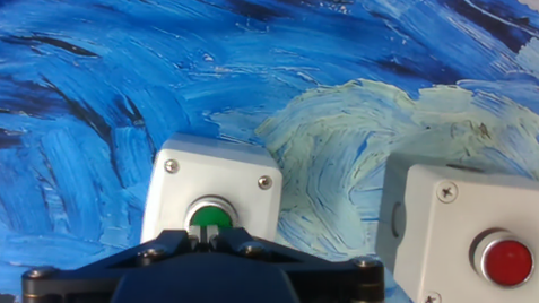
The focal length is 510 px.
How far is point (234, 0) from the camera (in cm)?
34.6
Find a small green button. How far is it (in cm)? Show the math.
Location: (210, 216)
Endpoints: (194, 215), (230, 217)
Span in pixels = √((230 - 194)² + (217 - 215)²) = 36 px
Real span ≈ 2.0 cm
Distance = focal length × real span / span in pixels = 510 × 2.0 / 36 = 28.3 cm
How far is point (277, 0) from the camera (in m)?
0.346
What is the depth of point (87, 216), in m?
0.359
